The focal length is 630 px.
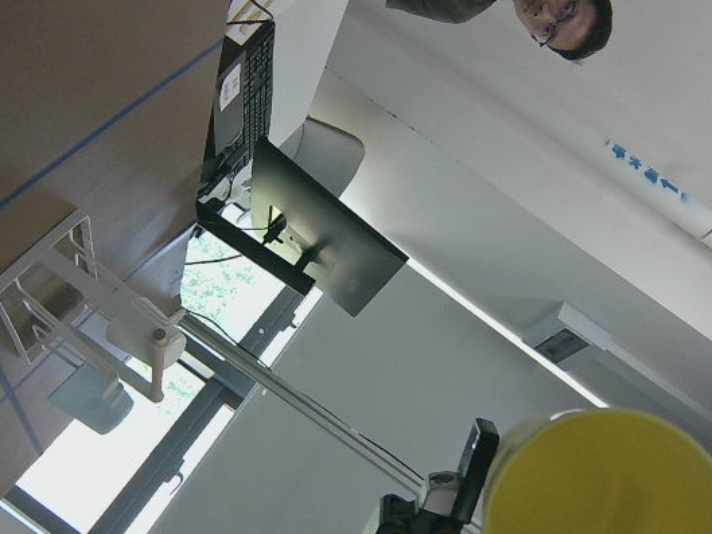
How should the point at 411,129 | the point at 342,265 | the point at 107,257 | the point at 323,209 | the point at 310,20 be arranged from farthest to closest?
the point at 411,129, the point at 310,20, the point at 342,265, the point at 323,209, the point at 107,257

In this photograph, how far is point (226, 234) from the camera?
4.052 feet

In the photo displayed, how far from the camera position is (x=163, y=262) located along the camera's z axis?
1.10 metres

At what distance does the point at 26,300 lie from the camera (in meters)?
0.70

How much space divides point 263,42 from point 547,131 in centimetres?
168.1

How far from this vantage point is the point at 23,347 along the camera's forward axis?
774 millimetres

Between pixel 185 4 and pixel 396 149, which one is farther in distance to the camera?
pixel 396 149

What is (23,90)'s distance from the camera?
49.5 cm

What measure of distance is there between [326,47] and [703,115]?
174.2cm

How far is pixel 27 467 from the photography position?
1153 millimetres

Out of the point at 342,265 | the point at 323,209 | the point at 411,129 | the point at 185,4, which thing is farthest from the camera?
the point at 411,129

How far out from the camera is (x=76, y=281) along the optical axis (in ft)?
2.18

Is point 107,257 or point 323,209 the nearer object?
point 107,257

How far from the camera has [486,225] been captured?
2.53m

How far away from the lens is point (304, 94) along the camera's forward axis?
165.0 cm

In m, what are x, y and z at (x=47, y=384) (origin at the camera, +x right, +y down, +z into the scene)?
(-0.481, 0.183, 0.968)

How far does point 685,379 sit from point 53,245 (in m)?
2.58

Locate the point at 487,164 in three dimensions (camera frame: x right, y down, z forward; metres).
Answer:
(0.504, -0.392, 2.405)

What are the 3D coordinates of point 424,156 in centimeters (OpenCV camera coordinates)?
(26.8, -43.1, 244.8)

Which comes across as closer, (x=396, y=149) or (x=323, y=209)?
(x=323, y=209)

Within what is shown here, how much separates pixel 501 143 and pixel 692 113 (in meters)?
0.78

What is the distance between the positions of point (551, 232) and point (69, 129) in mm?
2064

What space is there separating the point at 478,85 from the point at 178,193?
1.87 metres
